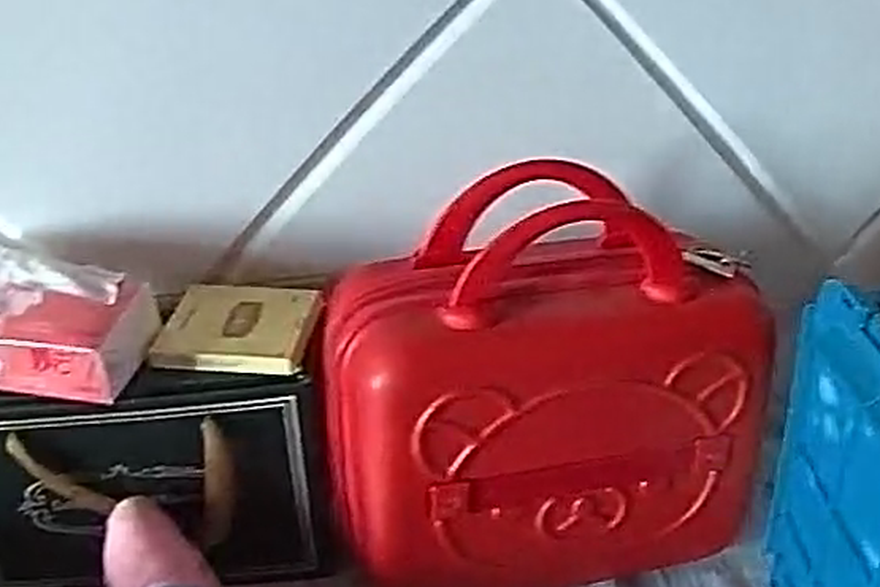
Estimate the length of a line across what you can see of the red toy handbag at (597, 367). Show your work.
Real size ~ 29.5 cm
Edges: (327, 411), (772, 340)
Size in the image = sqrt((772 - 327)**2 + (411 - 340)**2) = 451 px
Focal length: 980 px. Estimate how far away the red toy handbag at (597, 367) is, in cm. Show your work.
Depth = focal length * real size / size in the image = 980 * 29.5 / 451 = 64.1 cm
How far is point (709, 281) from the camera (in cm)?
63.7
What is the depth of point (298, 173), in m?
0.702
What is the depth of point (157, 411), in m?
0.612
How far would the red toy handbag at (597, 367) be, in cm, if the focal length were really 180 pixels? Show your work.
Depth = focal length * real size / size in the image = 180 * 29.5 / 451 = 11.8 cm
